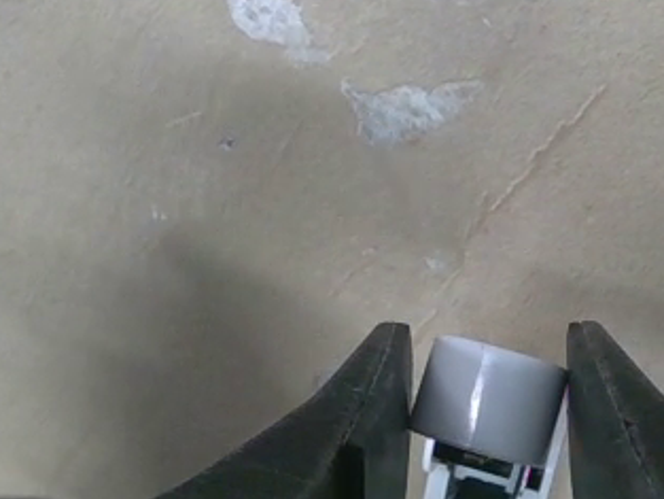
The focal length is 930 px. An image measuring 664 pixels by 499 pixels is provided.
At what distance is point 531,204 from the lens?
19.7 cm

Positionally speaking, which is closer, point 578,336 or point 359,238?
point 578,336

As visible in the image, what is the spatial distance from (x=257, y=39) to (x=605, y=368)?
0.124 m

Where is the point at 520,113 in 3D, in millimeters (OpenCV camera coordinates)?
(40, -29, 193)

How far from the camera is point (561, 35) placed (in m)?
0.186

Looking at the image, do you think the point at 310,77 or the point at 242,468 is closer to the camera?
the point at 242,468

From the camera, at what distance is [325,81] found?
0.206m

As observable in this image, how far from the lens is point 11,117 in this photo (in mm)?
234

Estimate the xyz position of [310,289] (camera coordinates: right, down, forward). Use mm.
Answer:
(-4, 9, 219)

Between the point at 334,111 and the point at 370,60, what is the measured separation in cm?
1.4

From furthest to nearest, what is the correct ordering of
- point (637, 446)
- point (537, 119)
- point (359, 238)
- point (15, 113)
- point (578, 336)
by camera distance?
point (15, 113)
point (359, 238)
point (537, 119)
point (578, 336)
point (637, 446)

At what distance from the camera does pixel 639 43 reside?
0.181m

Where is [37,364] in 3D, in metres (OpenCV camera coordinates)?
(-0.073, 0.029, 0.249)

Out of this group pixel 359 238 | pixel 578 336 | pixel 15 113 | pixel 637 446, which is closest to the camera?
pixel 637 446

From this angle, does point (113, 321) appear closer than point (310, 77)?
No

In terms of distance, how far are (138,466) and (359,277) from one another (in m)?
0.080

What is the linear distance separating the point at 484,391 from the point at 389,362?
0.78 inches

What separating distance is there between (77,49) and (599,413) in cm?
16.4

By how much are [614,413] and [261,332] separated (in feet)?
0.448

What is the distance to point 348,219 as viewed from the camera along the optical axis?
212mm

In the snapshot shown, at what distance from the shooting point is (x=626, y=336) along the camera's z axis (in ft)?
0.646

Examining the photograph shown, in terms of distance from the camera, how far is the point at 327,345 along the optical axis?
0.221 meters

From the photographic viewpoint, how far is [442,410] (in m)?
0.138
